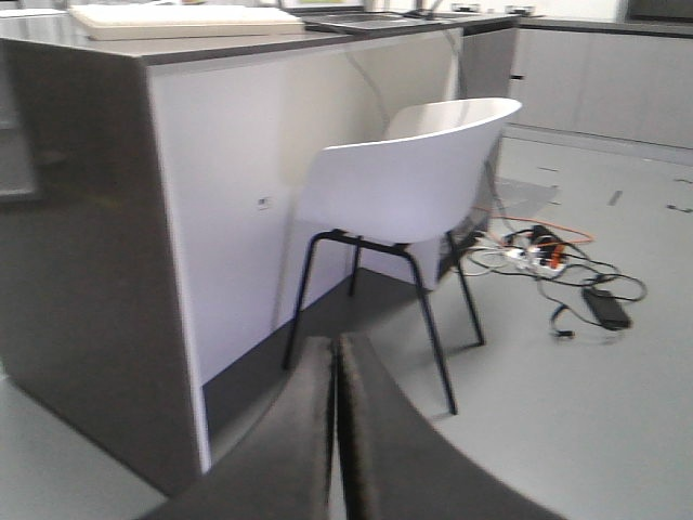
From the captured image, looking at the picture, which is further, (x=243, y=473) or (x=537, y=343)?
(x=537, y=343)

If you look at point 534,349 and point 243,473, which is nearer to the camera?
point 243,473

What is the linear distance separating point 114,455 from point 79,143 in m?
0.755

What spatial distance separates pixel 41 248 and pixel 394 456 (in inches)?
48.32

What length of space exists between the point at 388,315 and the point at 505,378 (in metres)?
0.439

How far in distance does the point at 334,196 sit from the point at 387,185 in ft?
0.457

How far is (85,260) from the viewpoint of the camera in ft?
3.422

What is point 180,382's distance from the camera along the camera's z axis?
0.995 metres

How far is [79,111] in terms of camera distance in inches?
34.32

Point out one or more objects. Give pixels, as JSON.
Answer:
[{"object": "dark end panel", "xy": [88, 272]}]

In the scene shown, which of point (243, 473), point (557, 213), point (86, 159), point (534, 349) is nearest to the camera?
point (243, 473)

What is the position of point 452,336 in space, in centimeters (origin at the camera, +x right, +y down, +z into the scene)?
(38.4, 32.6, 174.2)

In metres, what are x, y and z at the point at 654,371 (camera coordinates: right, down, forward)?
(0.934, 0.393, 1.572)

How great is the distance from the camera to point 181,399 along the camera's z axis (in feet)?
3.324

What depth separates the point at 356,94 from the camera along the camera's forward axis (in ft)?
5.444

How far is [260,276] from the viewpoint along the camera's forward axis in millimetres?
1553

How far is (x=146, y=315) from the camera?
979mm

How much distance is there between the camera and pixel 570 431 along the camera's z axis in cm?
135.6
